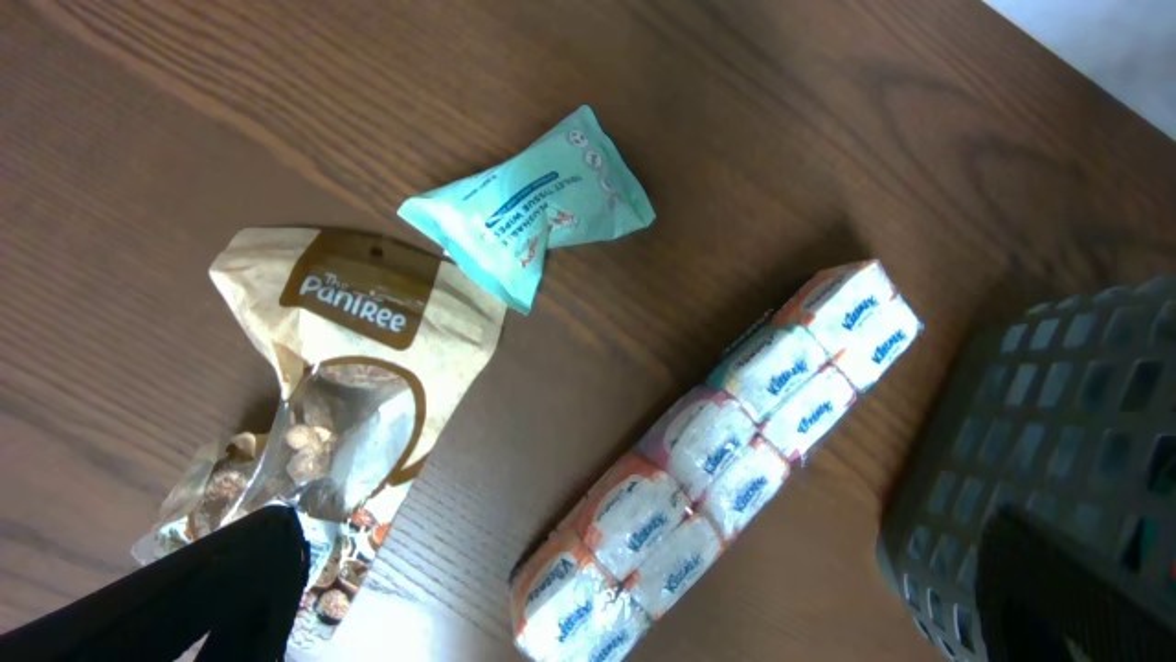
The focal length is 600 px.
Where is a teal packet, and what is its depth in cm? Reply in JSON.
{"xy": [557, 199], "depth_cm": 32.6}
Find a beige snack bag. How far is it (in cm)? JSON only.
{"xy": [370, 322], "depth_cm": 31.0}
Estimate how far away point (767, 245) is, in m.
0.390
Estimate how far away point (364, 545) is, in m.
0.331
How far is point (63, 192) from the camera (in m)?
0.328
